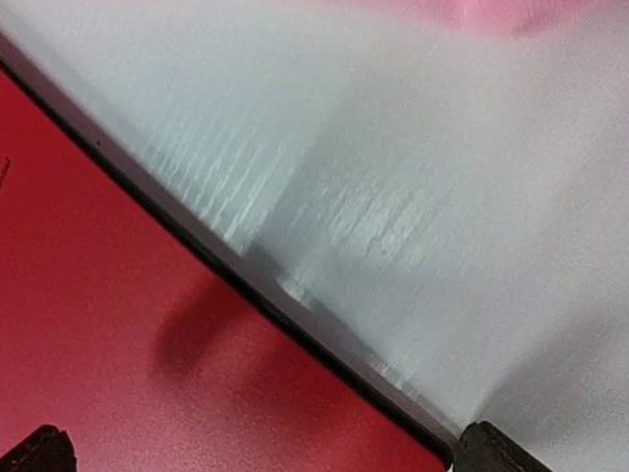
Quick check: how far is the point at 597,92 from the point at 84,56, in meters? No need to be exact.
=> 0.13 m
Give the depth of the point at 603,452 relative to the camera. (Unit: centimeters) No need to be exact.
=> 9 cm
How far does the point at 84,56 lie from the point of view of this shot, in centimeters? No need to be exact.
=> 11 cm
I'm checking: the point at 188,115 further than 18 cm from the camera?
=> No
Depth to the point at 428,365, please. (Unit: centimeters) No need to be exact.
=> 10 cm
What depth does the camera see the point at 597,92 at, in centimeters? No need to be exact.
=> 8 cm
